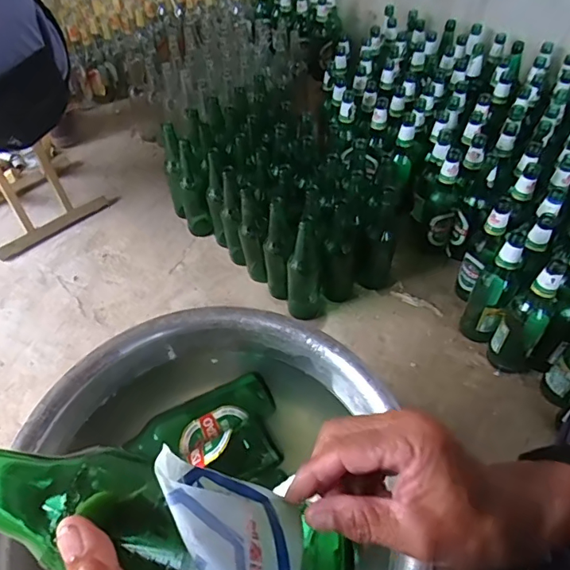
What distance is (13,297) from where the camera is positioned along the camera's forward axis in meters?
1.088

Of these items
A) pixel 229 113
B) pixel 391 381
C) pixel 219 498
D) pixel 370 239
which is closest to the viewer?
pixel 219 498

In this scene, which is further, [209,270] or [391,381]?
[209,270]

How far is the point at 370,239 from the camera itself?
1.041 m

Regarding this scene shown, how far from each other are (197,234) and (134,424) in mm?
660

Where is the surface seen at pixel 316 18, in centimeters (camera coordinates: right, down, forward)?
(10.6, -91.8, 164.7)

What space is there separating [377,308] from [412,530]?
818 mm

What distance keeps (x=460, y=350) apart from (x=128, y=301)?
2.360 ft

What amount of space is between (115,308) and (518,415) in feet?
2.760

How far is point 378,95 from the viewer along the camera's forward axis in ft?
3.809

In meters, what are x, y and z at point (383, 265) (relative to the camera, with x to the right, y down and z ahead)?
(0.223, -0.046, 1.106)

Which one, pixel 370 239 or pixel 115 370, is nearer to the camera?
pixel 115 370

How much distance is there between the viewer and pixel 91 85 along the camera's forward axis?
1.612 metres

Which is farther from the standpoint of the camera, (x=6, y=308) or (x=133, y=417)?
(x=6, y=308)

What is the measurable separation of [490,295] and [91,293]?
0.866 metres

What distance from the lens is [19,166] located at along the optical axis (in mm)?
1422

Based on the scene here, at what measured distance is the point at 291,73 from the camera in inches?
57.67

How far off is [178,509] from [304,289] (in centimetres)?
77.6

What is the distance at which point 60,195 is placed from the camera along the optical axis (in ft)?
4.010

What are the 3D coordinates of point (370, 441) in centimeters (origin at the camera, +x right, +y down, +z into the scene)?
(4.9, 8.9, 27.9)

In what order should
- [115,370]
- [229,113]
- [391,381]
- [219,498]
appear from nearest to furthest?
[219,498]
[115,370]
[391,381]
[229,113]

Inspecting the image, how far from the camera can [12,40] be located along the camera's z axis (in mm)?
895

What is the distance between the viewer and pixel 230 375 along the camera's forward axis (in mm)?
666
